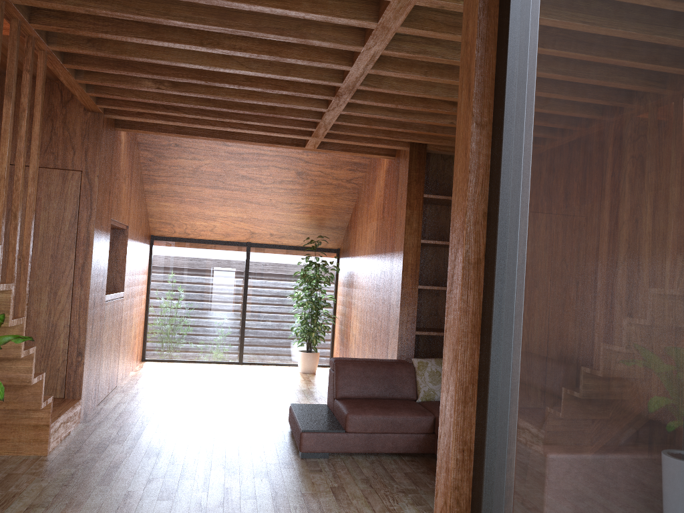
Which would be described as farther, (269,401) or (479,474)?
(269,401)

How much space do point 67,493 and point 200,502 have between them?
2.22 feet

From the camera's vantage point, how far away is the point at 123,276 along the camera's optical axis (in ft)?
18.9

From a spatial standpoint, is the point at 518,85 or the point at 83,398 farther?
the point at 83,398

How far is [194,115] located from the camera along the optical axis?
4.31 m

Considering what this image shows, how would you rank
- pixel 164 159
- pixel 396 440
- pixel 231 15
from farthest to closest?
pixel 164 159 > pixel 396 440 > pixel 231 15

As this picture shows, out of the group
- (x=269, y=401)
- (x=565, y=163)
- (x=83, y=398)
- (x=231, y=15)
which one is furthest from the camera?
(x=269, y=401)

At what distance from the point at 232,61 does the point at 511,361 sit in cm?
256

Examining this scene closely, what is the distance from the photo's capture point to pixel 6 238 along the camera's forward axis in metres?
4.26

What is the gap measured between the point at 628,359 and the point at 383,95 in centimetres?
303

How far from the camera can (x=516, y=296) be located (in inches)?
52.0

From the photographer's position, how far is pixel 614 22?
104cm

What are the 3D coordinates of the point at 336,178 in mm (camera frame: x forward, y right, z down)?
(6576, -164, -909)

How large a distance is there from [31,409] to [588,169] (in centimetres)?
359

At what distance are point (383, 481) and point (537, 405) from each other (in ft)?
8.24

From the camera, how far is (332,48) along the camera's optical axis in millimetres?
3092

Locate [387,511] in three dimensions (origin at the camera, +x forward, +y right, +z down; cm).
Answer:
(304, 19, 130)

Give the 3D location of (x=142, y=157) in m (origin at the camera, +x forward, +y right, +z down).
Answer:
(6.16, -2.17, -1.06)

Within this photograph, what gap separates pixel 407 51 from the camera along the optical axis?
2879mm

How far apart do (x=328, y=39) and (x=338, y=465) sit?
253 centimetres

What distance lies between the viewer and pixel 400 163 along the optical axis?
16.8 feet

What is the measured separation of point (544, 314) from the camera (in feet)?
3.94

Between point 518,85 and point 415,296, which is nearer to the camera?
point 518,85
